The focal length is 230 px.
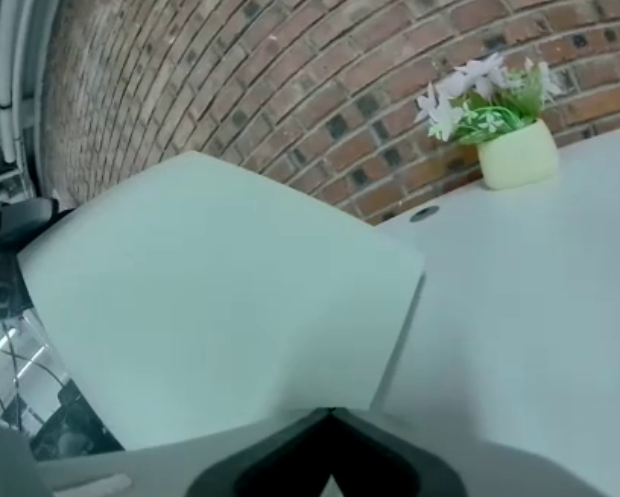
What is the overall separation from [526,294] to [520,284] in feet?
0.04

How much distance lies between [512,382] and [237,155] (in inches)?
27.23

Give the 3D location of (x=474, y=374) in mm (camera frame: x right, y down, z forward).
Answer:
(105, 76, 110)

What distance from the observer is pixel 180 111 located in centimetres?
61.0

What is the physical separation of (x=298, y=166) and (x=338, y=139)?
117 millimetres

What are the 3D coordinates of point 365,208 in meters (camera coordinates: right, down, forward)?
(0.131, -0.097, 0.546)

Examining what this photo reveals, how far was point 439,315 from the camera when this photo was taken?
6.87 inches

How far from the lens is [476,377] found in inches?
4.22

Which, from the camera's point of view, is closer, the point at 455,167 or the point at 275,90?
the point at 455,167

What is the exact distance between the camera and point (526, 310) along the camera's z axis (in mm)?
120

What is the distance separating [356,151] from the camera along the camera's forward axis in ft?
1.61

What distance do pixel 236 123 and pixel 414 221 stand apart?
19.47 inches

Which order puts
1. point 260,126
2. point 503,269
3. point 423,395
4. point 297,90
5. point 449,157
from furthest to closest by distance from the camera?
point 260,126
point 297,90
point 449,157
point 503,269
point 423,395

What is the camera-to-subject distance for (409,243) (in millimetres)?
332

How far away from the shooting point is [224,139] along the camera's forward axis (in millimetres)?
604

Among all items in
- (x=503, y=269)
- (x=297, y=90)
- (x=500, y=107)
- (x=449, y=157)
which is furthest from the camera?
(x=297, y=90)

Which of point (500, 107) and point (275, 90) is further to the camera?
point (275, 90)

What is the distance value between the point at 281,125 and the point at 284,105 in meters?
0.05

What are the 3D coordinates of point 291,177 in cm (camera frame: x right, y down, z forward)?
(-4.9, -18.1, 58.5)

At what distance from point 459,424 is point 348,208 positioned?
0.51 meters

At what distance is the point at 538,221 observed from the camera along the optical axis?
184mm

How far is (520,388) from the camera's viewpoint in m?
0.08

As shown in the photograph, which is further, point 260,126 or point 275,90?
point 260,126
